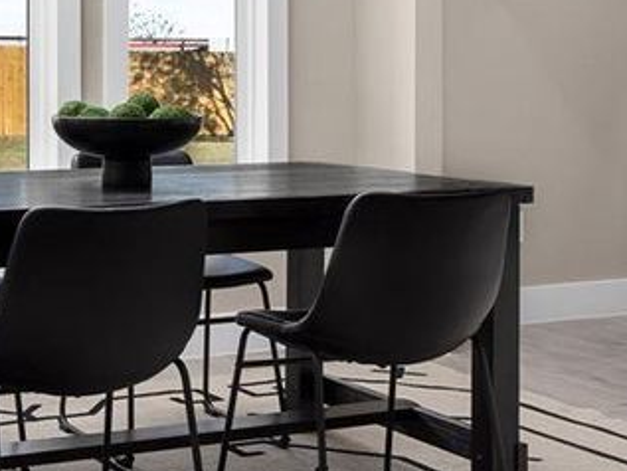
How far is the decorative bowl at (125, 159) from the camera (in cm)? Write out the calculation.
Endpoints: (53, 128), (199, 129)
Actual size ~ 35.4 cm
Size in the image = sqrt((199 - 53)**2 + (129 - 128)**2) = 146 px
Focal length ~ 1460 px
Distance = focal length * actual size / size in the image = 1460 * 35.4 / 146 = 354.0 cm
